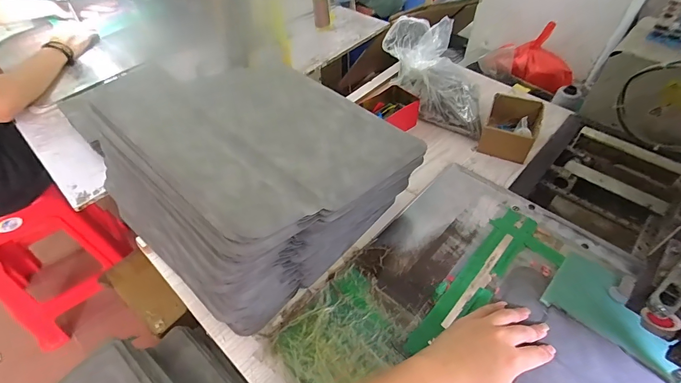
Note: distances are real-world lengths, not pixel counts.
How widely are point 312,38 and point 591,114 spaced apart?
708mm

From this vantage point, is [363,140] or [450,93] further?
[450,93]

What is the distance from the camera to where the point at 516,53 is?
95.1 centimetres

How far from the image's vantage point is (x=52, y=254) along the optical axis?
1.475m

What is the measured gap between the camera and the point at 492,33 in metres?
1.091

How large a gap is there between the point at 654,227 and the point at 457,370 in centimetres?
45.6

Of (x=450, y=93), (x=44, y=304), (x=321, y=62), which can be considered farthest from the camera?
(x=44, y=304)

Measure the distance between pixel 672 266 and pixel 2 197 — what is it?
1.368m

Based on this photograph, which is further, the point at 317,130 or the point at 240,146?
the point at 317,130

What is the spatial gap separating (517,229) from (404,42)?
424 millimetres

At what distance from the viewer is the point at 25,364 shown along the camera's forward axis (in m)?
1.248

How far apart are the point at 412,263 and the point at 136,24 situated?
128.1 cm

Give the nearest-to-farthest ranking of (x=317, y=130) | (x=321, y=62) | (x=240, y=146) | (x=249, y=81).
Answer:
(x=240, y=146)
(x=317, y=130)
(x=249, y=81)
(x=321, y=62)

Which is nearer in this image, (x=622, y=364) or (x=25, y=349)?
(x=622, y=364)

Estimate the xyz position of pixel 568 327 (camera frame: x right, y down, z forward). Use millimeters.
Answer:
(301, 179, 477)

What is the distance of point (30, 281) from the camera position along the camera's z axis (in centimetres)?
142.8

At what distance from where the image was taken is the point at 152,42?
1.275 metres

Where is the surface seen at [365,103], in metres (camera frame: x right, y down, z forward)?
(0.055, -0.191, 0.784)

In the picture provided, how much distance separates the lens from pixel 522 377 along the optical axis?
15.90 inches

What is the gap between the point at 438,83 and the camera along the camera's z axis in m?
0.708

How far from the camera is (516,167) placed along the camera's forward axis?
669mm

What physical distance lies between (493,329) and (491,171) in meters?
0.326

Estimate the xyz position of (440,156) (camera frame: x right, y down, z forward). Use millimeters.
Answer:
(198, -70, 717)
